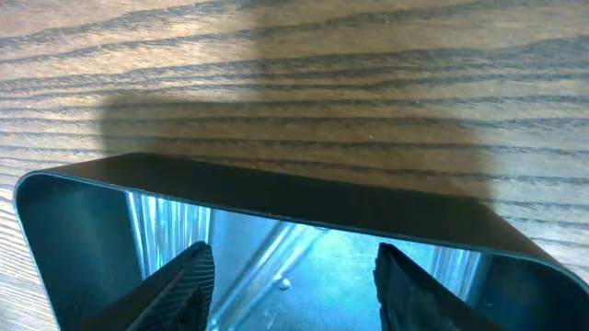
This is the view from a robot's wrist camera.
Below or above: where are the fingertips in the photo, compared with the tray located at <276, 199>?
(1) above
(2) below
2
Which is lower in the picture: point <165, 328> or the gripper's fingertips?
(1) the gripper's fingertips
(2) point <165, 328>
2
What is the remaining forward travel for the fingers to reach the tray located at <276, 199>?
0.008 metres
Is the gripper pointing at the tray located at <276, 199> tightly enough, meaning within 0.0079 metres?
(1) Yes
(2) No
2
